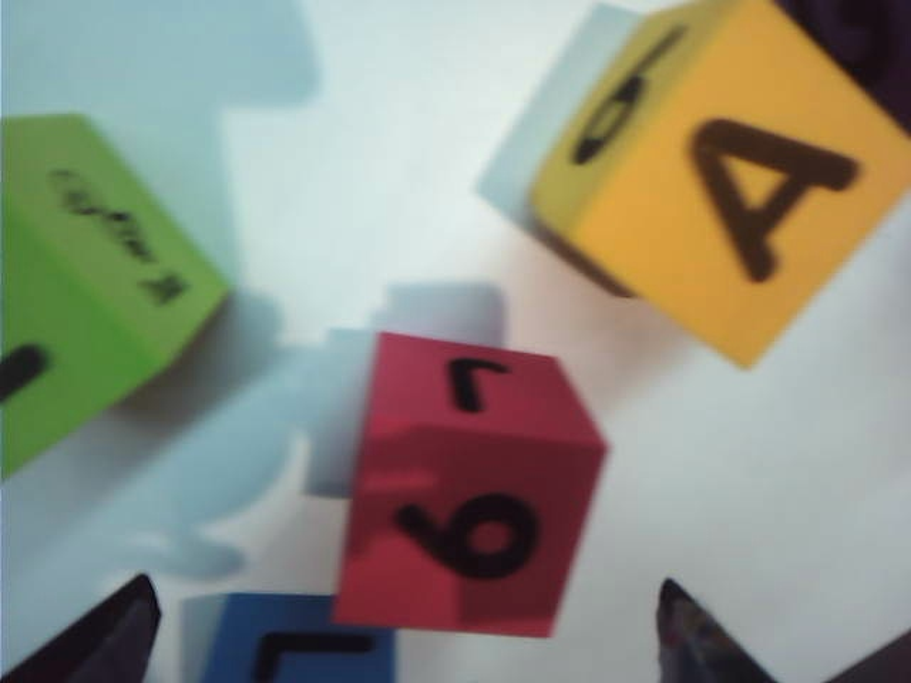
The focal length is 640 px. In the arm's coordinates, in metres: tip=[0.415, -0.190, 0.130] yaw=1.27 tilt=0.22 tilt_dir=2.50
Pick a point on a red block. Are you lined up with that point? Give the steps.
Red block: pixel (470, 485)
Where the gripper would land: (408, 492)
Offset right in the image ≈ 0.012 m
Offset up in the image ≈ 0.001 m
Image right, in the arm's axes = (cos(yaw), sin(yaw)) = (cos(1.27), sin(1.27)) = (0.296, 0.955)
Image up, in the arm's axes = (-sin(yaw), cos(yaw)) = (-0.955, 0.296)
Move = offset right × image right + offset up × image up = 0.012 × (0.296, 0.955) + 0.001 × (-0.955, 0.296) = (0.003, 0.012) m
Goal = tip + move = (0.415, -0.190) + (0.003, 0.012) = (0.418, -0.178) m
Length of the move = √(0.003² + 0.012²) = 0.012 m
Lined up (within 0.02 m)? 0.012 < 0.02, so yes
